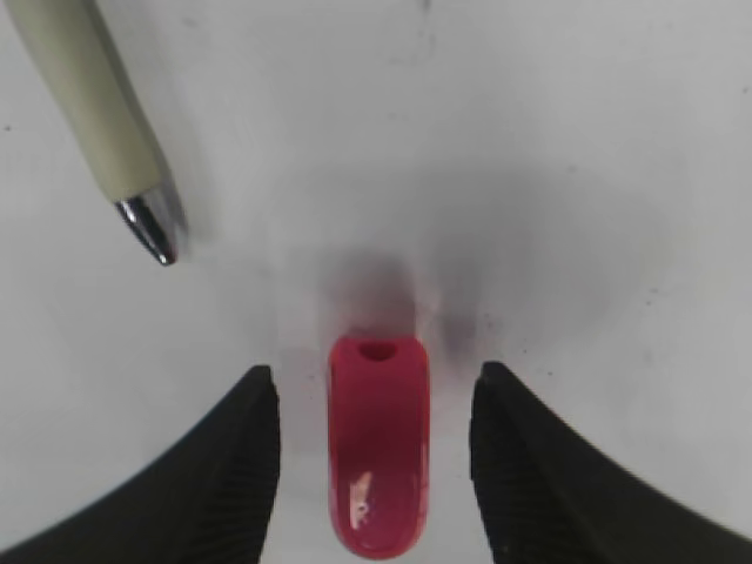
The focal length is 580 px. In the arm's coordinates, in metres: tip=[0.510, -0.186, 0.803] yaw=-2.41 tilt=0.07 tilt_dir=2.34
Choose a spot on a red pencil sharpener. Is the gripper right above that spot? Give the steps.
Red pencil sharpener: pixel (376, 460)
Where the gripper would land: (372, 380)
Offset right in the picture: about 0.000 m
Offset up in the picture: about -0.004 m
Picture right, in the arm's axes = (cos(yaw), sin(yaw)) = (cos(-2.41), sin(-2.41)) = (-0.744, -0.668)
Picture up, in the arm's axes = (-sin(yaw), cos(yaw)) = (0.668, -0.744)
Move = offset right * picture right + offset up * picture up = 0.000 * (-0.744, -0.668) + (-0.004) * (0.668, -0.744) = (-0.003, 0.003) m
New position = tip + move = (0.510, -0.186) + (-0.003, 0.003) = (0.507, -0.183) m
Length of the move = sqrt((-0.003)^2 + 0.003^2) = 0.004 m
Lined up (within 0.02 m)? 0.004 < 0.02, so yes
